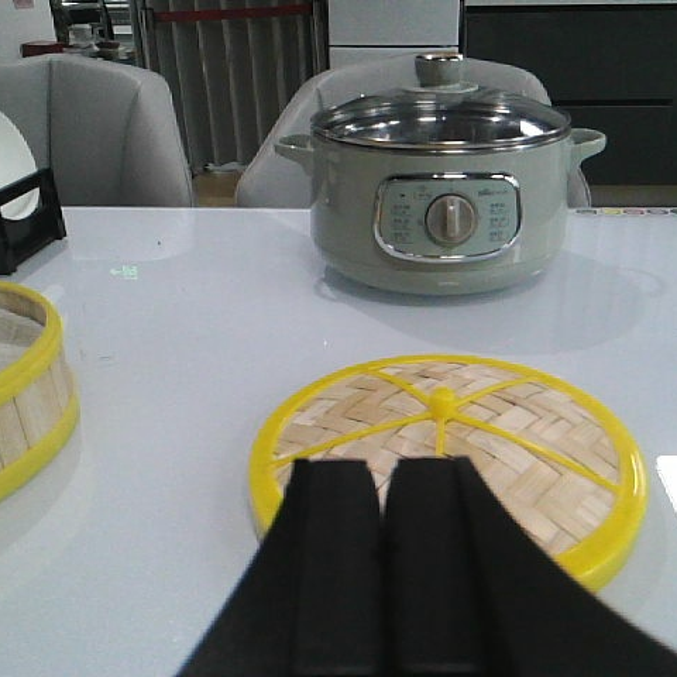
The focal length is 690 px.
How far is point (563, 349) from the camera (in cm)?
54.0
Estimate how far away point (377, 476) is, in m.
0.352
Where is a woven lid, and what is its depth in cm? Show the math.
Position in the image: (556, 457)
Opposite edges: (266, 424), (645, 492)
Span in the image = sqrt((645 - 266)^2 + (492 - 424)^2) = 385 px
Actual span: about 21.3 cm
Depth = focal length * actual span / span in the image = 690 * 21.3 / 385 = 38.2 cm
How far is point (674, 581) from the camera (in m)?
0.332
